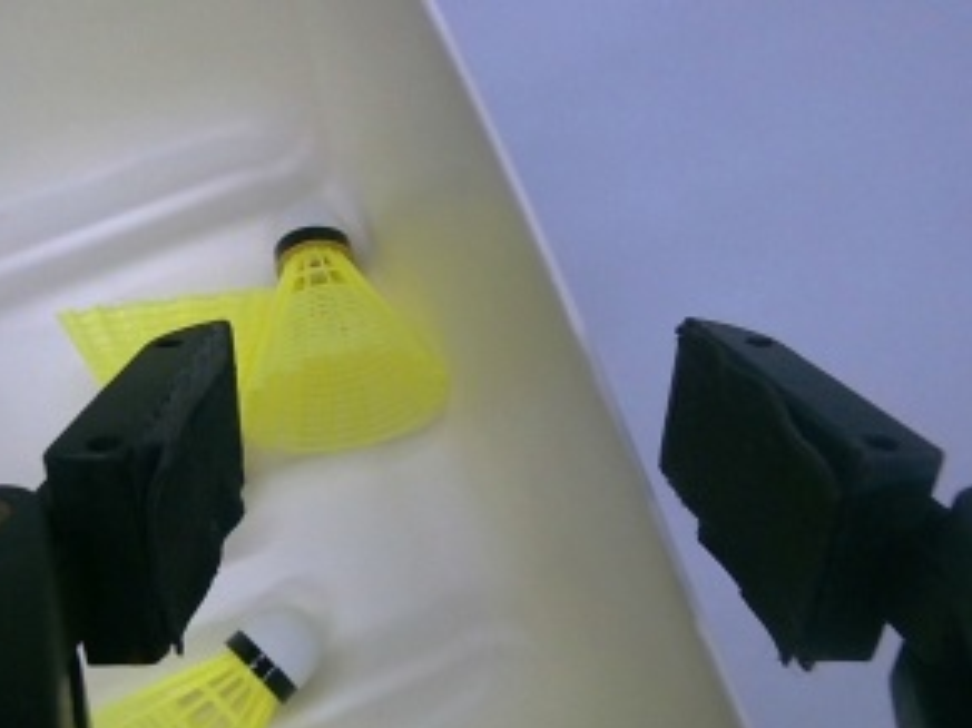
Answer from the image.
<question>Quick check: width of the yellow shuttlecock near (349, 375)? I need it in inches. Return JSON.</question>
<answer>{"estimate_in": 2.0}</answer>
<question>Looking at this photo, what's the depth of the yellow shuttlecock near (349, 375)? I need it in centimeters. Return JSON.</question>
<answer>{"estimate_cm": 22.8}</answer>
